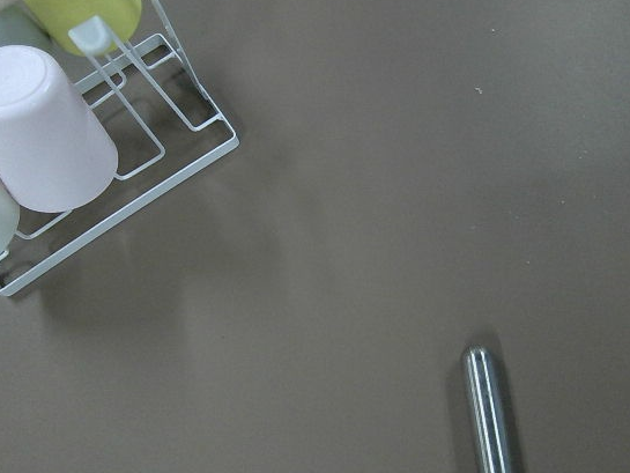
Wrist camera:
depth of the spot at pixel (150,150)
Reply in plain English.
Along the camera's viewing axis, the spot at pixel (150,150) is 46.1 centimetres out.
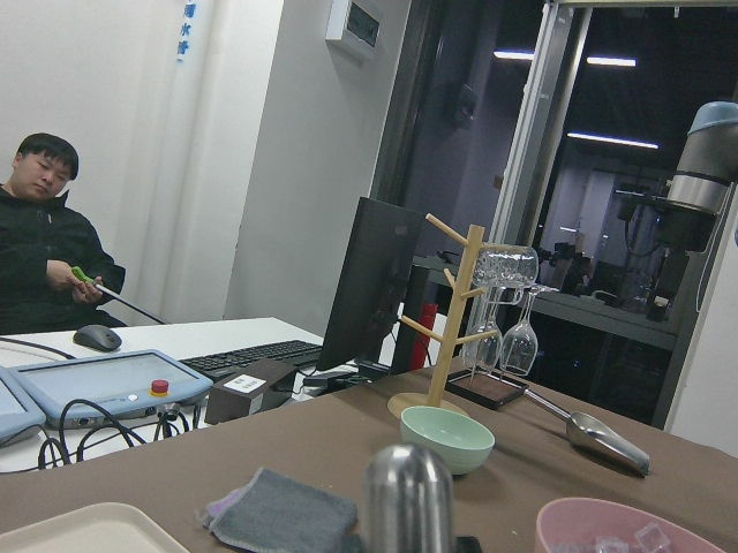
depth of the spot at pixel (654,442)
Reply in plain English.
Along the camera's viewing axis, the spot at pixel (654,442) is 106.4 centimetres out.
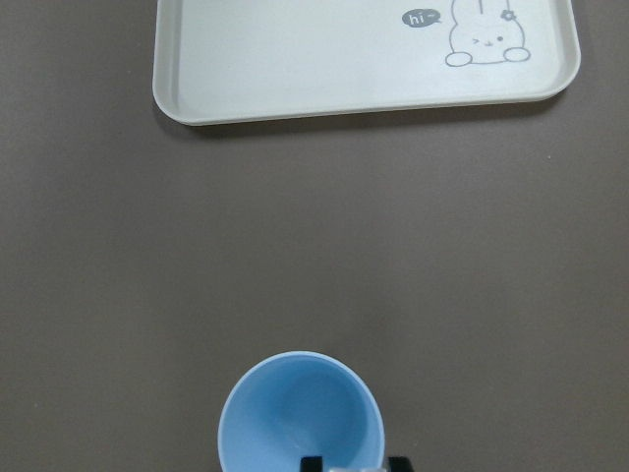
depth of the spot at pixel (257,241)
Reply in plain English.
Along the camera's viewing axis, the spot at pixel (257,241) is 31.7 centimetres out.
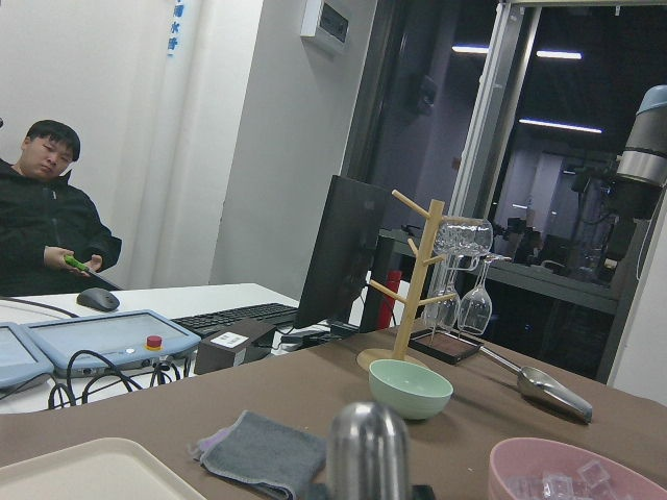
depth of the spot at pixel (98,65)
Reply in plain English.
Along the camera's viewing axis, the spot at pixel (98,65) is 229.6 centimetres out.
